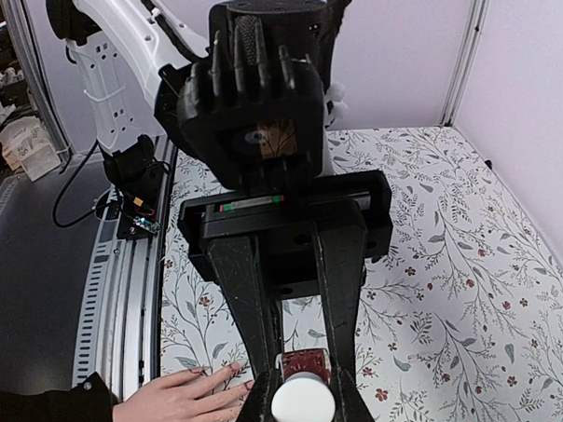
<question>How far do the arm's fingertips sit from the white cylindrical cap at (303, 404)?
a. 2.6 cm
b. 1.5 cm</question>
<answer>a. 2.6 cm</answer>
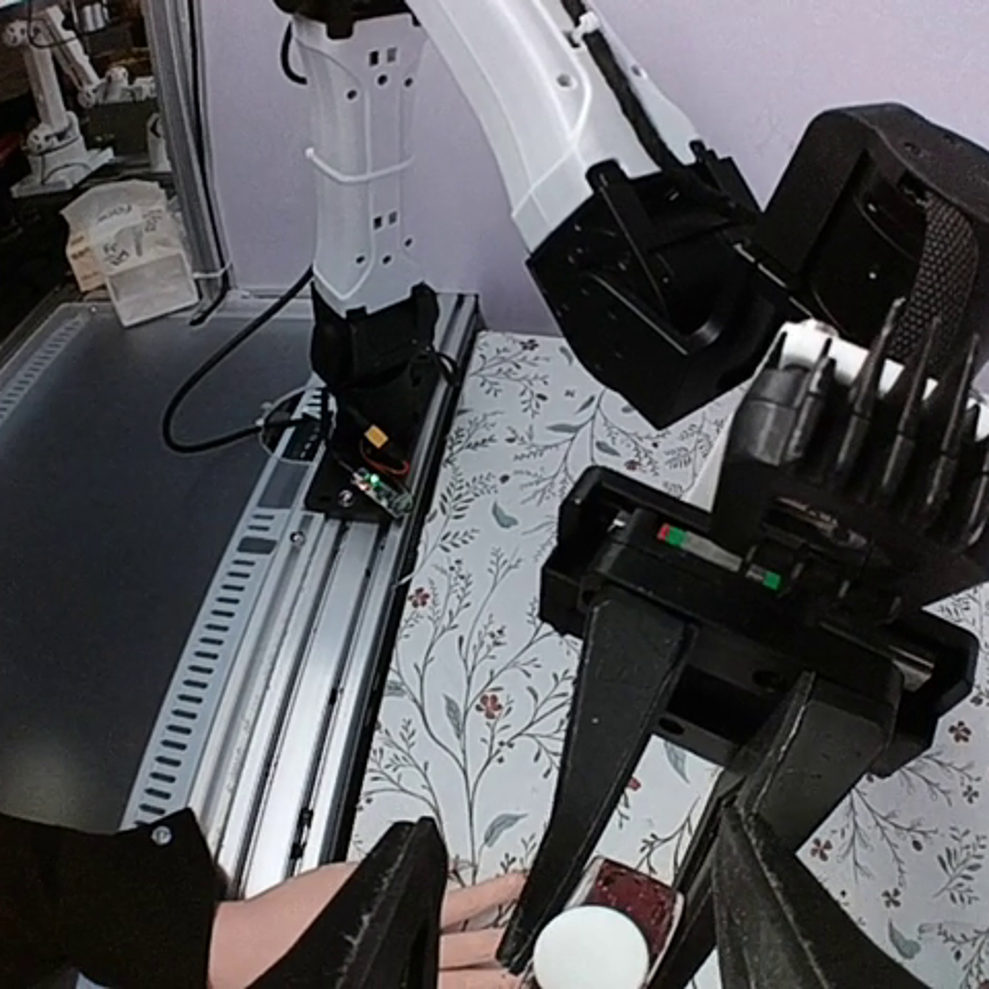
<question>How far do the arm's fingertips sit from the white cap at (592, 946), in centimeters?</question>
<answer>1.6 cm</answer>
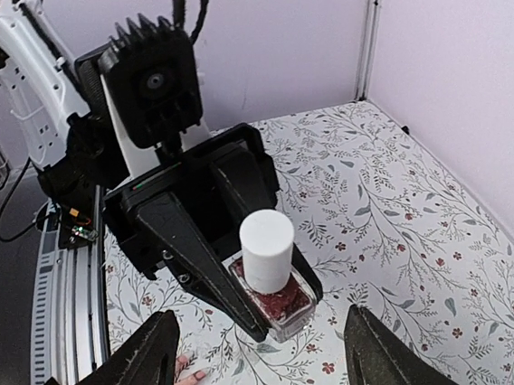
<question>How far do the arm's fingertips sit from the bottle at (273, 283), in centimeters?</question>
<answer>1.5 cm</answer>
